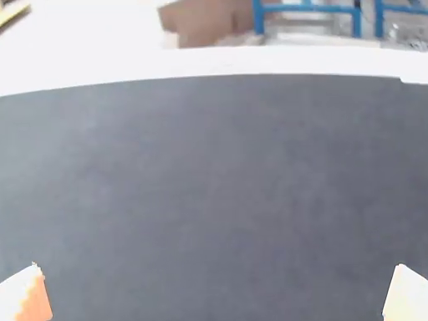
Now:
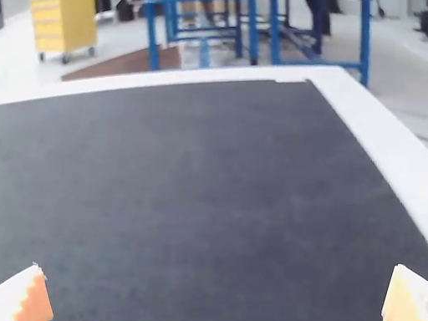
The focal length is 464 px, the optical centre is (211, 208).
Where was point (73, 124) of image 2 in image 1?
[184, 126]
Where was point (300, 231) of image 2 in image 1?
out of view
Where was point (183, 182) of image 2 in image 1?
[314, 239]
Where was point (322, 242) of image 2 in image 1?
out of view
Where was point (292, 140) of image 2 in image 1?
[422, 178]
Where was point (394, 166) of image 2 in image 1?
out of view
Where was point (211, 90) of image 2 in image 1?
[333, 87]
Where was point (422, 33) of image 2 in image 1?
out of view
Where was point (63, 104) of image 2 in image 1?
[168, 92]
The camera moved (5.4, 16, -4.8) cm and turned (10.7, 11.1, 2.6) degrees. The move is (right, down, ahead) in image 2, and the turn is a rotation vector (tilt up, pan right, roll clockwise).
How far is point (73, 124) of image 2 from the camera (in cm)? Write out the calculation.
Same point in image 1: (184, 126)
Lens distortion: too large to triangulate
Depth by eye ≈ 77.7 cm
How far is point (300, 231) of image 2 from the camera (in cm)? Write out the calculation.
Same point in image 1: out of view, so can't triangulate
Depth by eye ≈ 46.3 cm
